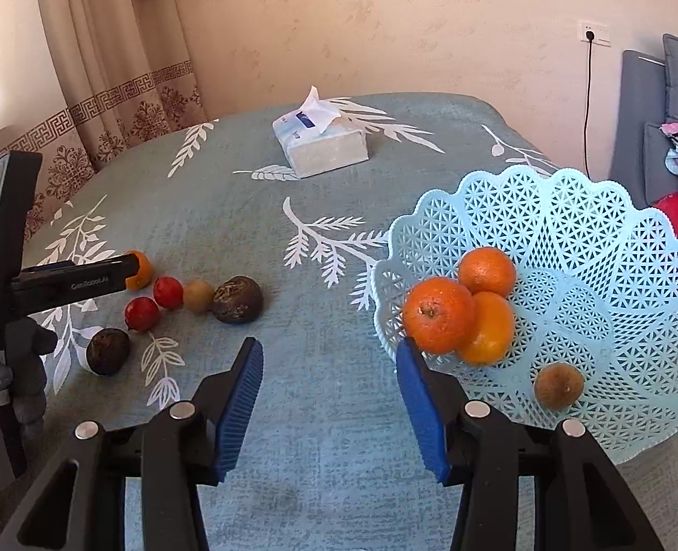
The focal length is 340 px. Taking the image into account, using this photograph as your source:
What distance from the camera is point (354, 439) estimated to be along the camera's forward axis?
164 millimetres

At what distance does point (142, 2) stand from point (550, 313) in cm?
133.4

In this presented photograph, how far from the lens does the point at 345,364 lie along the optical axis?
0.656 ft

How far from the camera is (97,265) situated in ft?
0.59

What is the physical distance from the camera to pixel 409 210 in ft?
1.00

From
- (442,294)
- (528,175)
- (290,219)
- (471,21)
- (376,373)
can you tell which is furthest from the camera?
(471,21)

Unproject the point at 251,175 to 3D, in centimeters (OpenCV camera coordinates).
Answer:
(-11.1, -12.6, 40.4)

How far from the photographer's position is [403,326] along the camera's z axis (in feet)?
0.56

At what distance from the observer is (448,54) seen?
92.3 centimetres

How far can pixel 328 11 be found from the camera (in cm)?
84.7

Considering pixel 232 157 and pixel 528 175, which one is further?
pixel 232 157

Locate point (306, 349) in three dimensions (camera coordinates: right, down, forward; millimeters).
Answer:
(-21, 48, 213)

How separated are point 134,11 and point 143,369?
3.012ft

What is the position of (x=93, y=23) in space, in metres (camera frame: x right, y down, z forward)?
(-0.603, -0.619, 0.480)

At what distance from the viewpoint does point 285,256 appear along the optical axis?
0.28 meters

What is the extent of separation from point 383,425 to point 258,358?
0.292ft

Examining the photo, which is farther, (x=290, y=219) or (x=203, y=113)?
(x=203, y=113)

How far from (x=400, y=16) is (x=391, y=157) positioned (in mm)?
854

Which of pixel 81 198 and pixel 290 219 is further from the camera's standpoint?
pixel 81 198

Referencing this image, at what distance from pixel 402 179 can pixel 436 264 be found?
155 mm

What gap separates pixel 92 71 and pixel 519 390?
906mm

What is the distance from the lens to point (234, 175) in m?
0.41

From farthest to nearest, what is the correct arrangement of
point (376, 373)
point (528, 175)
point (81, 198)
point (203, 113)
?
point (203, 113)
point (81, 198)
point (528, 175)
point (376, 373)
